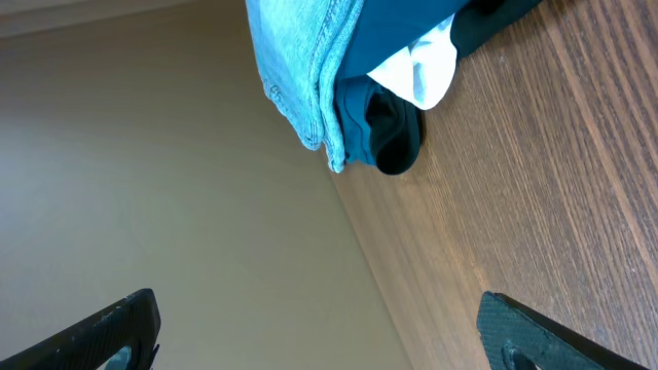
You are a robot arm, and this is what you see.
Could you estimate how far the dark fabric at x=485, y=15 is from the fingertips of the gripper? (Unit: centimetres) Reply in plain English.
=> That's about 13.4 cm.
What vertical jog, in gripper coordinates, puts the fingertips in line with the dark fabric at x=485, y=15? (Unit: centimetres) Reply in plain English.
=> Move the gripper 7.8 cm up.
